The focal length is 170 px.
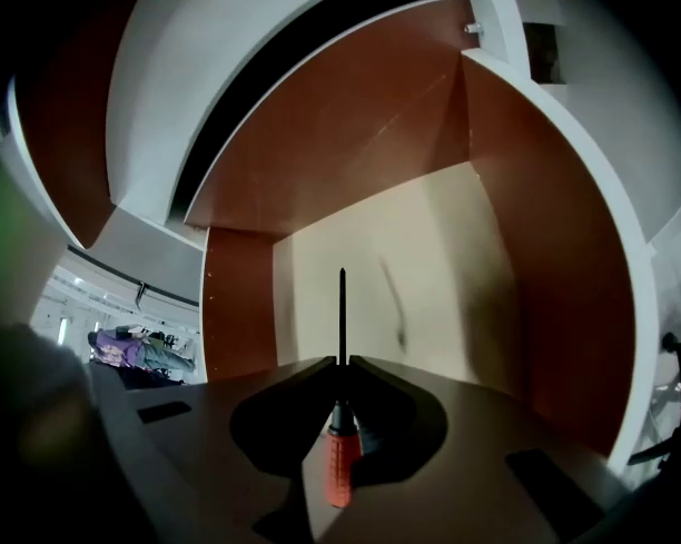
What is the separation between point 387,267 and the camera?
0.151 m

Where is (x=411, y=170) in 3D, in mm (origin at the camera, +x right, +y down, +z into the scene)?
(64, -92, 133)

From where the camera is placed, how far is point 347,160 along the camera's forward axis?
12.0 cm

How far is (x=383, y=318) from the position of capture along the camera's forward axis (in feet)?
0.482

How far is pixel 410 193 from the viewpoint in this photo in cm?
14.6

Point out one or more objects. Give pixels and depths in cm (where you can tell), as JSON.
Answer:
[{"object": "open drawer", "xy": [428, 263], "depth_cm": 13.1}, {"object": "screwdriver", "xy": [339, 465]}]

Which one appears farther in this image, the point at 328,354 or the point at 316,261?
the point at 316,261

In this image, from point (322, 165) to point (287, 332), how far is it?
19.9cm

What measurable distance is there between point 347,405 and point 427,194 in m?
0.185

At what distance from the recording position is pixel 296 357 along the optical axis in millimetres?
199

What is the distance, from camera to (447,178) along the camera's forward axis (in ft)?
0.417

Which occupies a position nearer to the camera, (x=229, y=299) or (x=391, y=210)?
(x=391, y=210)

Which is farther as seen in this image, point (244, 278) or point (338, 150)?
point (244, 278)

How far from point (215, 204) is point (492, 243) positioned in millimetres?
253

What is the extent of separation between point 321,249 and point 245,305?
12.2cm

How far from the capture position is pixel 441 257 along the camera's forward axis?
0.126 meters

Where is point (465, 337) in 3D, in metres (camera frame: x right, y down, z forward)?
(0.097, 0.051, 0.107)

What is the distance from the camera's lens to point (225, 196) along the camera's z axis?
0.442 ft
